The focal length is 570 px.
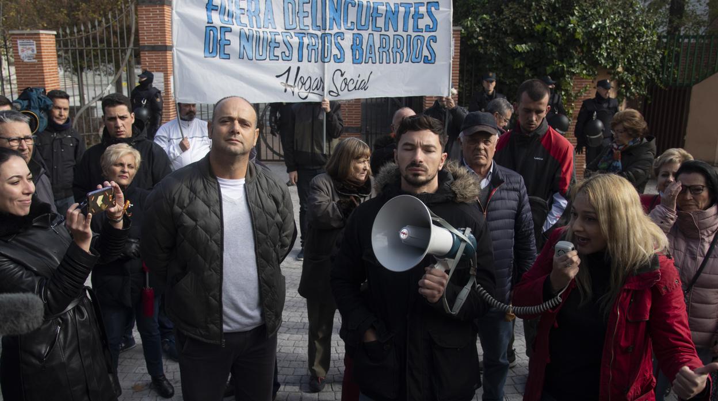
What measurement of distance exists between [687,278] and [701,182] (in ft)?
1.79

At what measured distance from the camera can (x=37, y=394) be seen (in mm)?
2561

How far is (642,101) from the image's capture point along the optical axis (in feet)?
45.5

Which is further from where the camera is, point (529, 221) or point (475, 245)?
point (529, 221)

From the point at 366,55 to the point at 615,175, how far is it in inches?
133

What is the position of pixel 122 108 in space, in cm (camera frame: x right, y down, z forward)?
(-199, -77, 478)

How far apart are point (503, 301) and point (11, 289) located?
272 centimetres

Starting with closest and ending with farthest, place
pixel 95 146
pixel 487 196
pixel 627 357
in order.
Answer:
1. pixel 627 357
2. pixel 487 196
3. pixel 95 146

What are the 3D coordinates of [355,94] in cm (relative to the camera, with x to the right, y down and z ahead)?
(-3, -102, 546)

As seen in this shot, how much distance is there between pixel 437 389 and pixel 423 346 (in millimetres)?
196

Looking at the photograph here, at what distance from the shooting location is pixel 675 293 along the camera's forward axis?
2367 millimetres

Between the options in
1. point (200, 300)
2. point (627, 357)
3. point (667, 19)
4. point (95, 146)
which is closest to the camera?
point (627, 357)

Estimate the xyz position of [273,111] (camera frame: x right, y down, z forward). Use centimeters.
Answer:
(-119, -124, 792)

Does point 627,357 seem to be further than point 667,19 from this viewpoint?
No

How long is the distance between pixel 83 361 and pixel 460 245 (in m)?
1.86

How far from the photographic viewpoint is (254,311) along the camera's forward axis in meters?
2.97

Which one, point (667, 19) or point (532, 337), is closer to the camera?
point (532, 337)

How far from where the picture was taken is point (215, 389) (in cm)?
298

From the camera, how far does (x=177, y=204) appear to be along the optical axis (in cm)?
280

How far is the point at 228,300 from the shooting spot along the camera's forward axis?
290cm

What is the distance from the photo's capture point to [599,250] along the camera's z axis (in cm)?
245

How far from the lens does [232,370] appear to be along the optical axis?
3152 mm

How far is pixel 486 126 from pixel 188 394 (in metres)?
2.31
